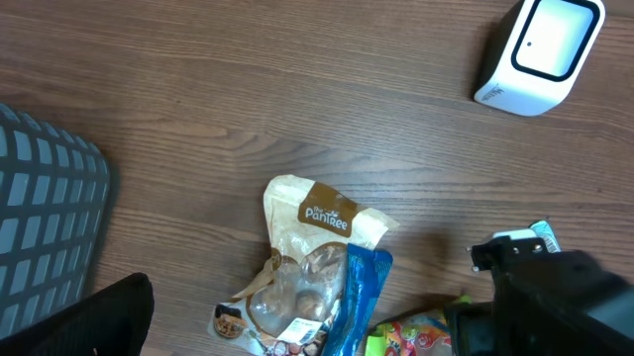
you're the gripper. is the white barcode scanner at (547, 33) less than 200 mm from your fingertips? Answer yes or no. No
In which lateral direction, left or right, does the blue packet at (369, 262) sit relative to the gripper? Right
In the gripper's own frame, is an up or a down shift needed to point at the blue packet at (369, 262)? Down
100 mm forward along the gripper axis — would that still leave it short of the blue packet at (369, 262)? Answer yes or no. Yes
